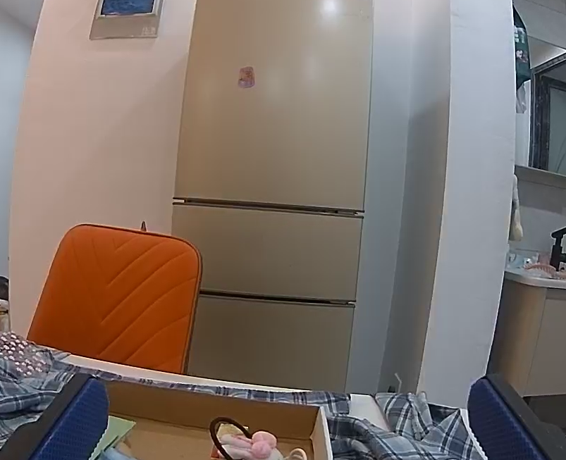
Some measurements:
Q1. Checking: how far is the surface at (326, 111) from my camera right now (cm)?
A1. approximately 114.9 cm

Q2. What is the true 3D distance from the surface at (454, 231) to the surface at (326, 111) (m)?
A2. approximately 0.522 m

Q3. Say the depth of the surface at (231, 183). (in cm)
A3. approximately 115.9 cm

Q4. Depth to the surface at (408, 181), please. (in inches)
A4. approximately 63.9 in

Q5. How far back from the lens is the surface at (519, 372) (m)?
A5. approximately 1.250 m

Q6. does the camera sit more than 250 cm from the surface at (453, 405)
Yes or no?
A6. no

